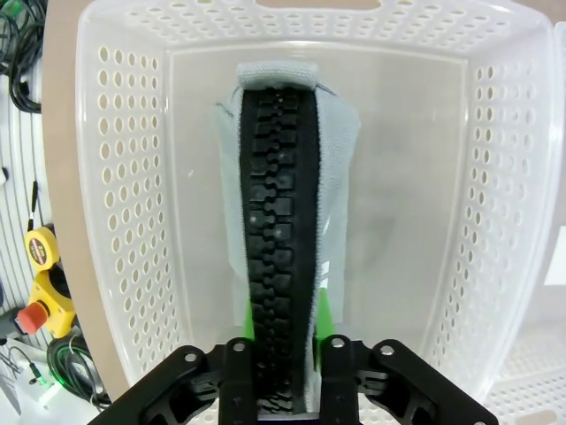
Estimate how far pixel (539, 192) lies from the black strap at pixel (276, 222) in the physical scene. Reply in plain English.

The black strap at pixel (276, 222) and pixel (539, 192) are 12.3 centimetres apart.

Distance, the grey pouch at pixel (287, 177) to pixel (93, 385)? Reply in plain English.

A straight line from the grey pouch at pixel (287, 177) to pixel (93, 385) would be 58.3 centimetres long.

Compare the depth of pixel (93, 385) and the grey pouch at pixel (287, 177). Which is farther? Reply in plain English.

Between pixel (93, 385) and the grey pouch at pixel (287, 177), the more distant from the lens is pixel (93, 385).

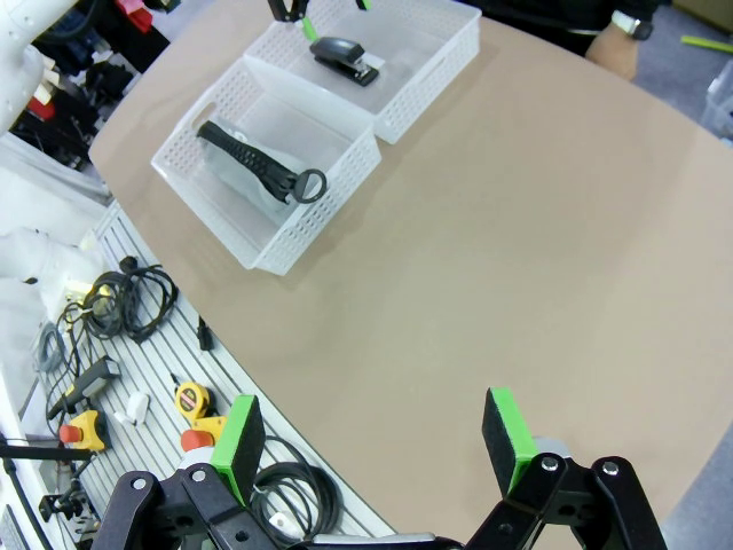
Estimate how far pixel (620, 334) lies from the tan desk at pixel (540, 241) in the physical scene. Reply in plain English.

The tan desk at pixel (540, 241) and pixel (620, 334) are 13.0 centimetres apart.

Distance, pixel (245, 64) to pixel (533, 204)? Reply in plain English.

A straight line from pixel (245, 64) to pixel (533, 204) would be 46.2 centimetres long.

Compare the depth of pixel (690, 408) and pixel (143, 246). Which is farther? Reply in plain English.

Between pixel (690, 408) and pixel (143, 246), the more distant from the lens is pixel (143, 246).

